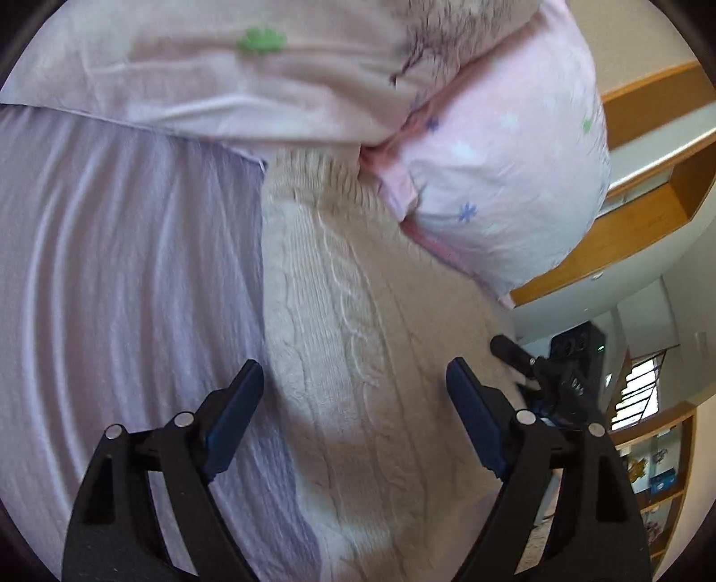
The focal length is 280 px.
pink pillow visible? Answer: Yes.
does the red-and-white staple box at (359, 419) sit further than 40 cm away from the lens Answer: This image doesn't seem to have a red-and-white staple box in it.
